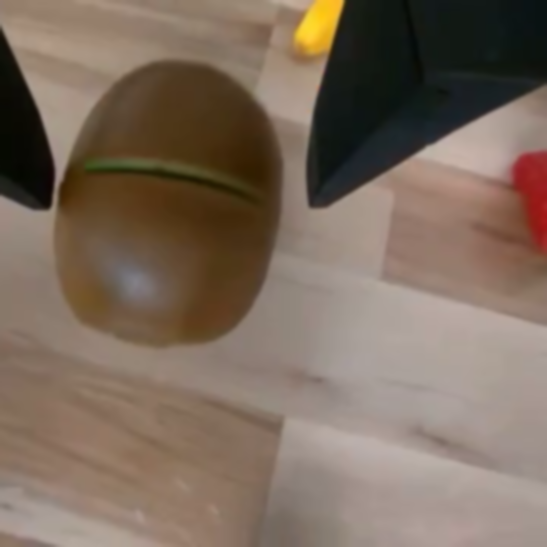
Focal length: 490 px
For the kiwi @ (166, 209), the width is 5cm.
